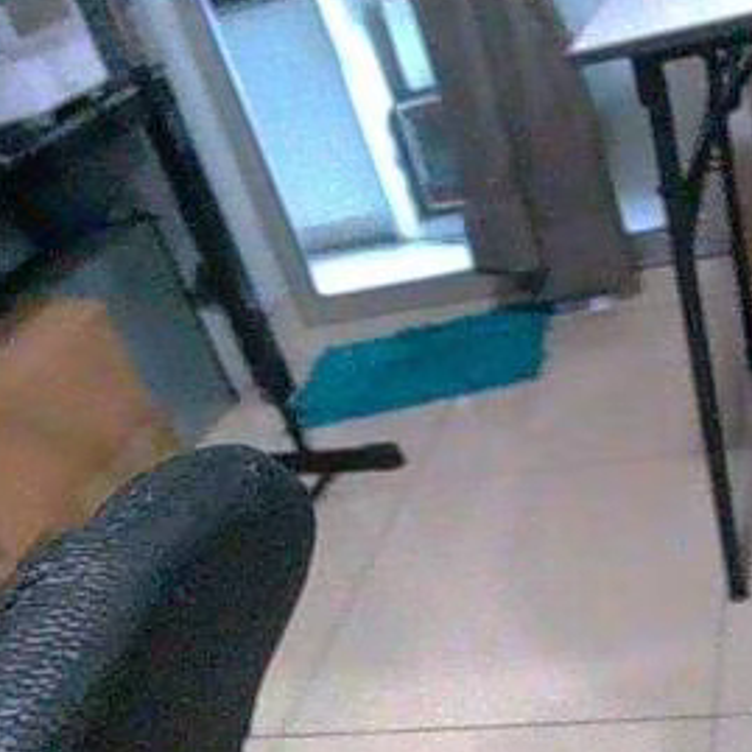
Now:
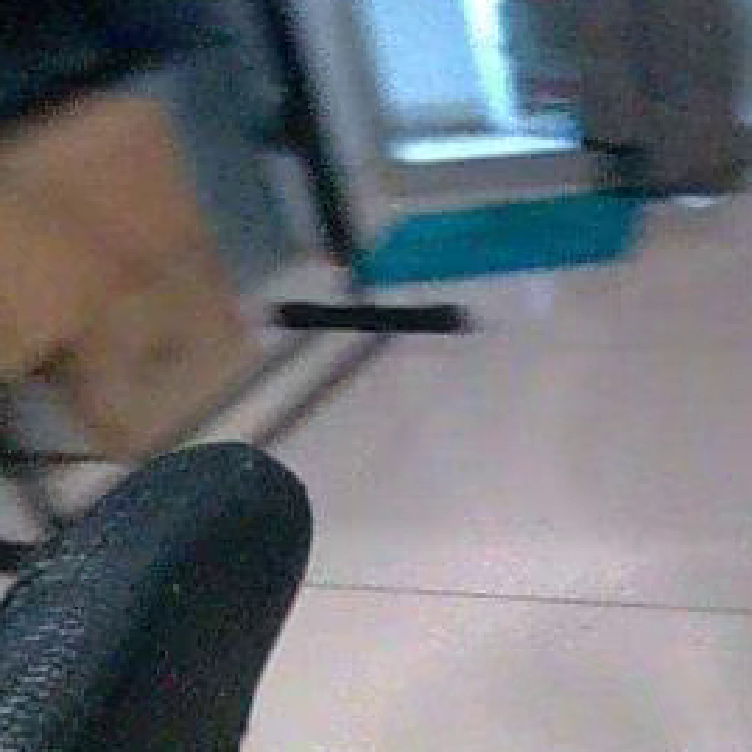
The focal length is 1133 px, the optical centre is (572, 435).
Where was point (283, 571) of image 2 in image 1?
on the gripper
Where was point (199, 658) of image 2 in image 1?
on the gripper
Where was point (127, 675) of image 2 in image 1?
on the gripper
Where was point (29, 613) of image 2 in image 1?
on the gripper
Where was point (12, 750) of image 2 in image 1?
on the gripper
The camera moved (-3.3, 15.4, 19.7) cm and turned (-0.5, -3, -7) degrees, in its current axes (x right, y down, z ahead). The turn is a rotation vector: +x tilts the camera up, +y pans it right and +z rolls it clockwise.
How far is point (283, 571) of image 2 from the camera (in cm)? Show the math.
Same point in image 1: it moves with the camera, so can't triangulate
Estimated depth ≈ 9.5 cm
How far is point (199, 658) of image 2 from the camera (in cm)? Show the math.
Same point in image 1: it moves with the camera, so can't triangulate
Estimated depth ≈ 7.6 cm
